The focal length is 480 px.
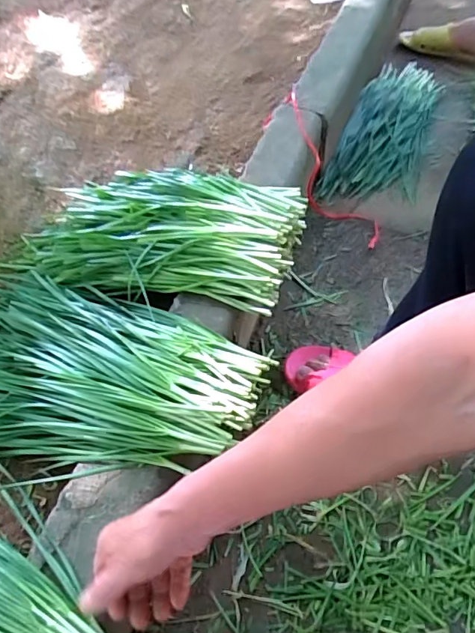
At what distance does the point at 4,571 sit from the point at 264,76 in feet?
3.27

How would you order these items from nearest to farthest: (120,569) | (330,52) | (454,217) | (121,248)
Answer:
(120,569) → (454,217) → (121,248) → (330,52)

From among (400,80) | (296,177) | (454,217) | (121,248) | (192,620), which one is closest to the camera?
(454,217)

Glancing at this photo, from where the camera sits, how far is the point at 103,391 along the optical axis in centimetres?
52.7

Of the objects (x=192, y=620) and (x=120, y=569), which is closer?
(x=120, y=569)

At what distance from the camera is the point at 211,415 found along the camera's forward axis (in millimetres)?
489

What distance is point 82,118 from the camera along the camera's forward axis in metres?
0.97

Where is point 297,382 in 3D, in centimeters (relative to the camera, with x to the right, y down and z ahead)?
(9.3, 10.4, 72.0)

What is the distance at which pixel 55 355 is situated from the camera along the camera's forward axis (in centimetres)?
58.1

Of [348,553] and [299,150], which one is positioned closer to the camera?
[348,553]

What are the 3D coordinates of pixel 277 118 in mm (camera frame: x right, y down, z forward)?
(73, -331, 887)

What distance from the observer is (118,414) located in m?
0.51

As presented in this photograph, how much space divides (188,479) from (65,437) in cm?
24.1

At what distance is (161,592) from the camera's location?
0.40 meters

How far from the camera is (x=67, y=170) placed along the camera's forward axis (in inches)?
34.54

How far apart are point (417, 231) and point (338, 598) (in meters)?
0.68

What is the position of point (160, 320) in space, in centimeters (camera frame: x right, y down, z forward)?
(-9.6, 1.1, 63.0)

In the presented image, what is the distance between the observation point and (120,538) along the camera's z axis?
13.71 inches

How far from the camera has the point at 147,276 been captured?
0.66 meters

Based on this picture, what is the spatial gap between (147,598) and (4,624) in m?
0.12

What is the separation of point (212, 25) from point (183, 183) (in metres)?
0.66

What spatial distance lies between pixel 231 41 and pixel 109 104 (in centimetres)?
32.8
